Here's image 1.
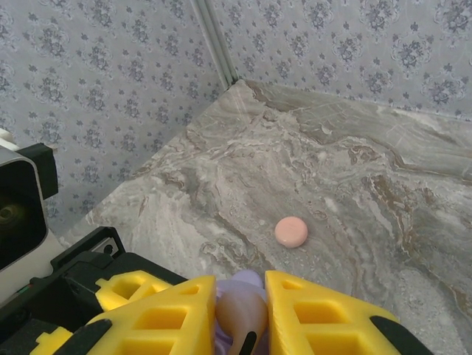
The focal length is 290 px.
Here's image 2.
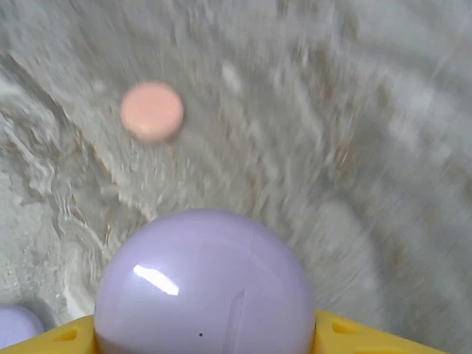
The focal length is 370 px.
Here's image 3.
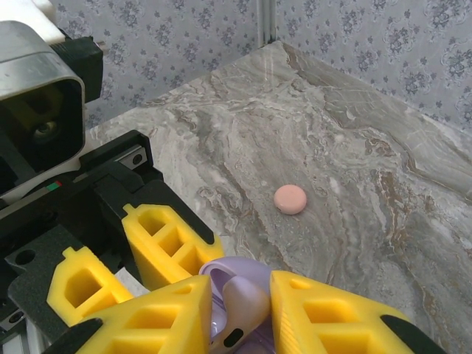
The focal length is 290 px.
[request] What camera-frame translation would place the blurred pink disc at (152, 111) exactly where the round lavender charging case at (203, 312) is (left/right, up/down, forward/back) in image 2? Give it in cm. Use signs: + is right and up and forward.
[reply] (+3.7, -8.7, -21.1)
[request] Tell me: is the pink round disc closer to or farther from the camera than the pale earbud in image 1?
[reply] farther
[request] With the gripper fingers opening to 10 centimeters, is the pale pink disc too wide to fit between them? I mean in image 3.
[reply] No
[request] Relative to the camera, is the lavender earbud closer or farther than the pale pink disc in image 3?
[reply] closer
